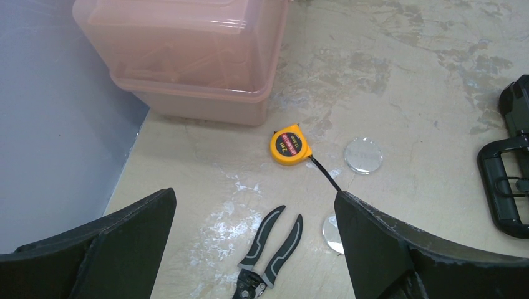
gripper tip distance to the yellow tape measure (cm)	26.7
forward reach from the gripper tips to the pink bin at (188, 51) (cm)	19.2
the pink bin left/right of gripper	left
